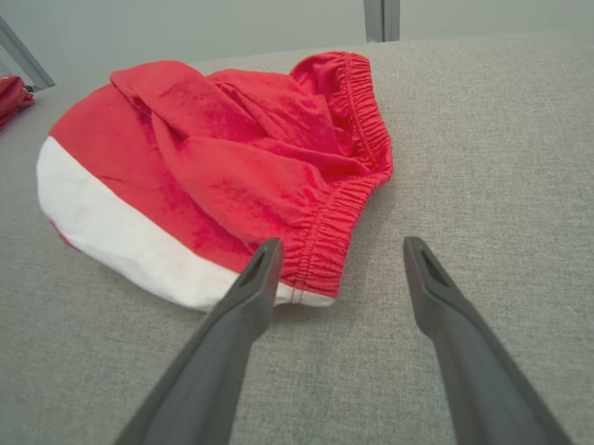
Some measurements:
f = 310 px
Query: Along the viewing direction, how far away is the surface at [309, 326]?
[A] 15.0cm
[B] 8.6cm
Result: [A] 15.0cm
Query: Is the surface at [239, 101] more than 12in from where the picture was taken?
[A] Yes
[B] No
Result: [B] No
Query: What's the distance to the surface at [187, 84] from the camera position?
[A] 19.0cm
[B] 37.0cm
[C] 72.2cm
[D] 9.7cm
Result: [A] 19.0cm
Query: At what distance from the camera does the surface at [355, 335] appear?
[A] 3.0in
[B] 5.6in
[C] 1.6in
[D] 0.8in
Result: [B] 5.6in
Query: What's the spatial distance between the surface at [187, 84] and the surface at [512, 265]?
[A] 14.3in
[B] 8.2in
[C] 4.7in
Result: [B] 8.2in
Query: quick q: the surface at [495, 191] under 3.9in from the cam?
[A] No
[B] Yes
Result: [A] No
